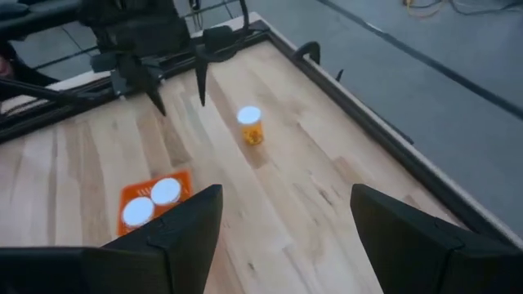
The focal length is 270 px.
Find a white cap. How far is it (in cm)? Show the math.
Pixel: (139, 211)
Endpoints: (122, 211), (153, 211)
Size in pixels = 153 - 122 = 31 px
Physical size ≈ 4.6 cm
Distance = focal length · physical size / size in pixels = 270 · 4.6 / 31 = 40.1 cm
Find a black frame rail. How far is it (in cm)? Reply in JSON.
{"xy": [19, 123], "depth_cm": 63.3}
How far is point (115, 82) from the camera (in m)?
0.667
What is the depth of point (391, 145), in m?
0.466
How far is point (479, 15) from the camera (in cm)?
221.6
